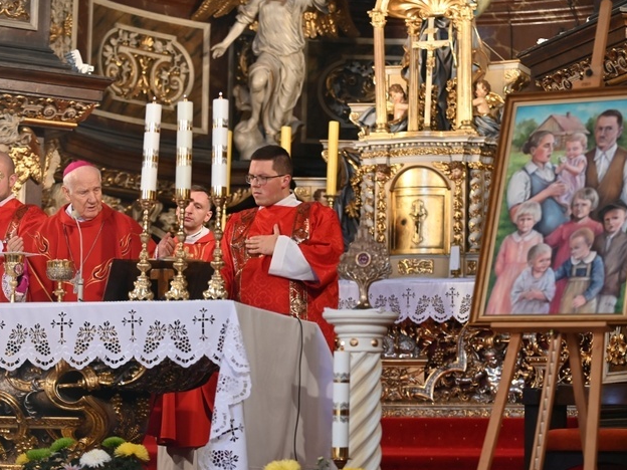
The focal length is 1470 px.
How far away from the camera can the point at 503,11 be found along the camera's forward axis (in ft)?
40.2

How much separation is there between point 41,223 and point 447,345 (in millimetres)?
3255

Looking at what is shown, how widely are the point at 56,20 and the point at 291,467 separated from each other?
6.03 meters

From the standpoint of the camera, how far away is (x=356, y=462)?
651 cm

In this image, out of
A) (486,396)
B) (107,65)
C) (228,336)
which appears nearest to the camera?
(228,336)

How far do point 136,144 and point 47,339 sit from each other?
18.3 feet

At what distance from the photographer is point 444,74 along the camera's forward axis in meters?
11.0

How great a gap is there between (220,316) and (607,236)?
5.09 ft

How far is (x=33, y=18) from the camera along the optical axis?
958 centimetres

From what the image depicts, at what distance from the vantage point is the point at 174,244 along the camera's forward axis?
7.62m

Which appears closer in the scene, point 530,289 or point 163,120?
point 530,289

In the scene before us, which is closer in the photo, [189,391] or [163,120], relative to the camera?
[189,391]

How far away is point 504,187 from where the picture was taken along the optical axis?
606 cm

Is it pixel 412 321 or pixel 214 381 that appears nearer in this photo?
pixel 214 381

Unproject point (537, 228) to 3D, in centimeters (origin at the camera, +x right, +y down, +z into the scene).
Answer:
(90, -3, 593)

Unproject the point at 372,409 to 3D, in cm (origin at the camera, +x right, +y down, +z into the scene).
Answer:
(26, 78, 657)

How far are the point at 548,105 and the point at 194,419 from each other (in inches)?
82.7

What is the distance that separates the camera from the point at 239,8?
11916 mm

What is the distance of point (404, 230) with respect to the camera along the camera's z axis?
10.7m

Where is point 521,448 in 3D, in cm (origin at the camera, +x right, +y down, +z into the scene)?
(119, 121, 840)

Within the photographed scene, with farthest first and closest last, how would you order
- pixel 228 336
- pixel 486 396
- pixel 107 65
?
pixel 107 65 → pixel 486 396 → pixel 228 336

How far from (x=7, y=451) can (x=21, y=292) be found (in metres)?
1.06

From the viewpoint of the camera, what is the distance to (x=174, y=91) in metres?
11.9
